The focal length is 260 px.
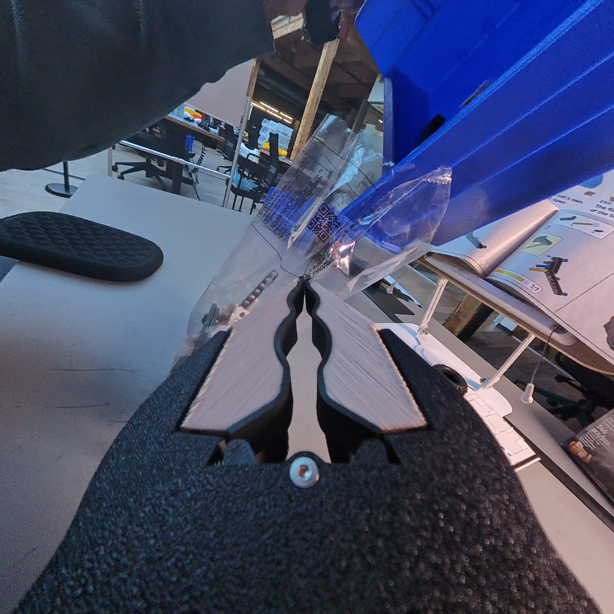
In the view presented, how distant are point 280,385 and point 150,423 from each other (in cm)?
3.4

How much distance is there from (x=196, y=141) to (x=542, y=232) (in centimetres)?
476.0

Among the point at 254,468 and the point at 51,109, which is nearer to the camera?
the point at 254,468

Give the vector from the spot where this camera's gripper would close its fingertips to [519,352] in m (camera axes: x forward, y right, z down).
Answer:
(0.211, 0.299, 0.079)

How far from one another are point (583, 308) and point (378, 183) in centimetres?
29.6

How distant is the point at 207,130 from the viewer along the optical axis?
2.52m

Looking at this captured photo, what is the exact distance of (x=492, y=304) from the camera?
0.35m

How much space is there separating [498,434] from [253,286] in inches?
15.44

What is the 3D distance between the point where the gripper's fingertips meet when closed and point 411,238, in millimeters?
64

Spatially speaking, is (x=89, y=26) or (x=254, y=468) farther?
(x=89, y=26)

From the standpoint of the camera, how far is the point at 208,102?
6.816ft

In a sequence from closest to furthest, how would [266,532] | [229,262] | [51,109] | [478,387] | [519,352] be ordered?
[266,532] → [229,262] → [51,109] → [519,352] → [478,387]

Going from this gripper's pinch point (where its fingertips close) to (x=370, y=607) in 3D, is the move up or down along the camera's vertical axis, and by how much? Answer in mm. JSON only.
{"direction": "down", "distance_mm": 58}

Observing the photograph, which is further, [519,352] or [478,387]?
[478,387]

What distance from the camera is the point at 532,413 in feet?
1.44

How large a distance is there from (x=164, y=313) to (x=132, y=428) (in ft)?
0.94

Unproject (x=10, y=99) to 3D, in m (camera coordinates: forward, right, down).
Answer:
(0.189, -0.218, -0.152)

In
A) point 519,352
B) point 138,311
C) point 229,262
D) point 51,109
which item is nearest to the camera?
point 229,262

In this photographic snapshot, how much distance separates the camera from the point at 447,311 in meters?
3.21

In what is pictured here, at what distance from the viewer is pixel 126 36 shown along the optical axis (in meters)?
0.19

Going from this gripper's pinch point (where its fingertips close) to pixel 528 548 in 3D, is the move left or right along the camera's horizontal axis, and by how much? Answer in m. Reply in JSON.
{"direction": "right", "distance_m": 0.039}

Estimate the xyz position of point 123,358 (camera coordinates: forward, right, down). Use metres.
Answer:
(0.243, -0.174, 0.049)

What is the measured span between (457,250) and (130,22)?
405 mm

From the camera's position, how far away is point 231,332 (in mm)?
95

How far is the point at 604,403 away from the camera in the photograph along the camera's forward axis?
1.56m

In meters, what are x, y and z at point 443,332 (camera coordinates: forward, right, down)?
(0.607, 0.321, 0.059)

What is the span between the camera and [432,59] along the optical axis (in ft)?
0.83
